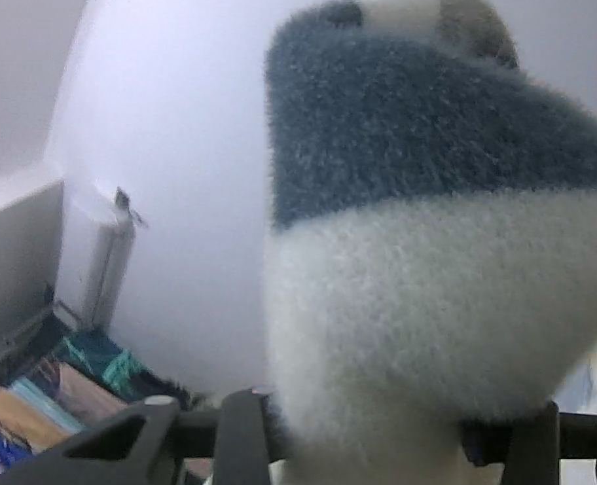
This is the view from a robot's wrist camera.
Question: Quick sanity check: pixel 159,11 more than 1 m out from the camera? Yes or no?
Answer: yes

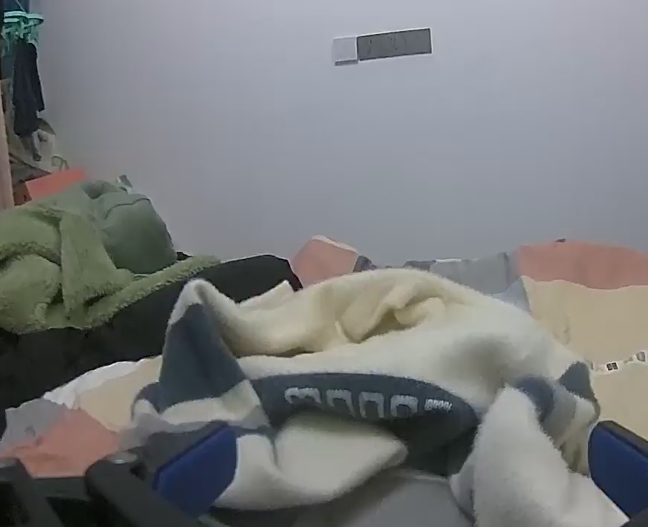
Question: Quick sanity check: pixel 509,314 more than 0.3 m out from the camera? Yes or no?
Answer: yes

